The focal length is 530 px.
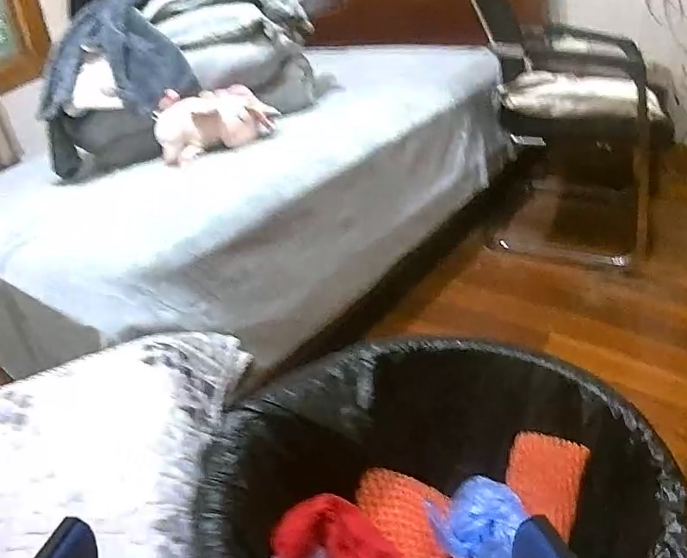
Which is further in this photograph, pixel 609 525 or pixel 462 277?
pixel 462 277

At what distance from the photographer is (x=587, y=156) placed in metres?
1.86

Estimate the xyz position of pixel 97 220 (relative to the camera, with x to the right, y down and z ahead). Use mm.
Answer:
(-534, -148, 1077)

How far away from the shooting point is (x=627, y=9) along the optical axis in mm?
1752

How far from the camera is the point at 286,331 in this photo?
1040 mm

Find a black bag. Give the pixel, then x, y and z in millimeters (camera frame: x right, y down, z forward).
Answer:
[662, 480], at (220, 124, 293)

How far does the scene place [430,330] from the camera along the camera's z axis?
1.30 meters

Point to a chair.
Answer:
(580, 92)

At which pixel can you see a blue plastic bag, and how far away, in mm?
(481, 518), 363 mm

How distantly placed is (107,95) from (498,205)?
1.34 m

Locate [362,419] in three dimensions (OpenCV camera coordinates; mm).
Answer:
(17, 115, 426)

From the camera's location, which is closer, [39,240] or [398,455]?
[398,455]

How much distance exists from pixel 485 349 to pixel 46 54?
2.99 metres

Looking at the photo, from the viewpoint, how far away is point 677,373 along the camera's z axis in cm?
104.9

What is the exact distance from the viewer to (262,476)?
1.221 ft

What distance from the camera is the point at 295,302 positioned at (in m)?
1.05

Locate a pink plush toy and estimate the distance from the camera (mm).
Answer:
(210,127), 1285 mm

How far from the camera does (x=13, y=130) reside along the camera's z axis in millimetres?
2301

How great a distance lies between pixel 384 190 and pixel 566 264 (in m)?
0.62

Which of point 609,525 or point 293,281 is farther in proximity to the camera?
point 293,281

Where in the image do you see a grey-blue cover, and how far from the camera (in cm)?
(219, 221), 92.8 cm

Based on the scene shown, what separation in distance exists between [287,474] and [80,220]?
0.95 meters
